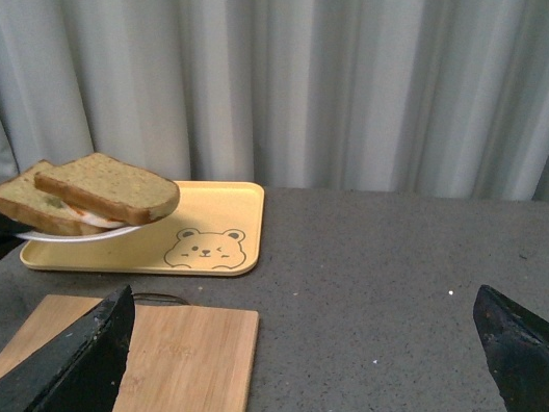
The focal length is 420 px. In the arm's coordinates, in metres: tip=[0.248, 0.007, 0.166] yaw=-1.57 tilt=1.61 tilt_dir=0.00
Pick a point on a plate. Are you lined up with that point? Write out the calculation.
Plate: at (30, 236)
Going straight down, the gripper lands: below the image
Gap right in the image ≈ -0.240 m
Gap up in the image ≈ 0.262 m
Image right, in the arm's axes = (cos(yaw), sin(yaw)) = (cos(-1.57), sin(-1.57)) = (0.001, -1.000)
Image up, in the arm's axes = (-sin(yaw), cos(yaw)) = (1.000, 0.001)
Move = gap right · image right + gap up · image up = -0.240 · (0.001, -1.000) + 0.262 · (1.000, 0.001) = (0.262, 0.240) m
Goal = tip + move = (0.248, 0.007) + (0.262, 0.240) = (0.510, 0.247) m
Distance to move = √(0.262² + 0.240²) = 0.355 m
Lined up (within 0.02 m)? 0.355 ≥ 0.02, so no
